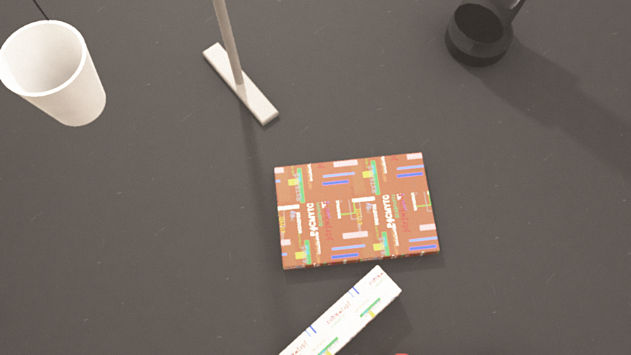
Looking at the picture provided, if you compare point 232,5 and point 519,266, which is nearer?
point 519,266

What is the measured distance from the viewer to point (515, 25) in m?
0.934

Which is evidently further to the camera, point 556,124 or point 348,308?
point 556,124

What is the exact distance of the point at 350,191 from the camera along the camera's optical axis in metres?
0.816

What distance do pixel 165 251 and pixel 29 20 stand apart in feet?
1.538

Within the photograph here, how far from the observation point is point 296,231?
2.610 feet

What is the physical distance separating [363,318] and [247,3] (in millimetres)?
547

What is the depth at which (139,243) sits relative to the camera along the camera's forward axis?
2.657ft

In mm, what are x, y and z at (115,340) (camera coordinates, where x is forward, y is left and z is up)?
(763, 265, -216)

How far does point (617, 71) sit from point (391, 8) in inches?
14.53

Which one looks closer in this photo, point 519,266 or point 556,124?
point 519,266

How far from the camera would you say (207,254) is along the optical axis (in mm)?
803

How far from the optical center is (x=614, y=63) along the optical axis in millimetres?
906

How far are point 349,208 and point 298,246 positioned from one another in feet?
0.297

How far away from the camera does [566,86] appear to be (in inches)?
35.13

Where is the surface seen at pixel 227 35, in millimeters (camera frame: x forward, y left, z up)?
(766, 117, 189)

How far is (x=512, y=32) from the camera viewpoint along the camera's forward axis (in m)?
0.890
